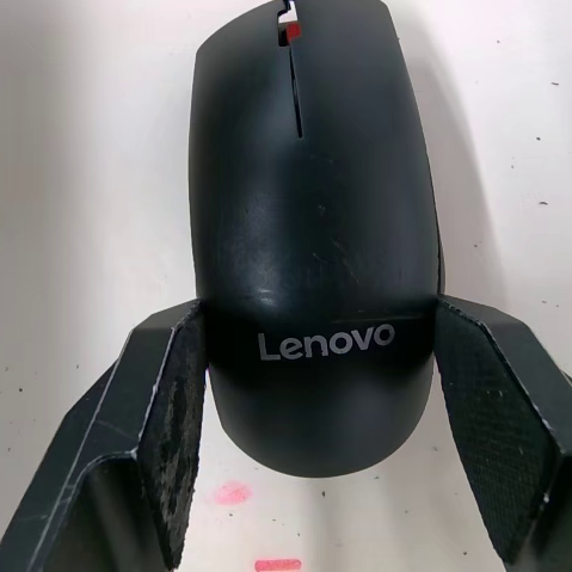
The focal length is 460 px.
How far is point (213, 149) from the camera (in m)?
0.102
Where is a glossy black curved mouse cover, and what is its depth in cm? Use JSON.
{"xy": [318, 268], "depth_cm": 8.7}
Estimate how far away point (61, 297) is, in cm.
13.2
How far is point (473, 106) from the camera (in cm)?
13.0
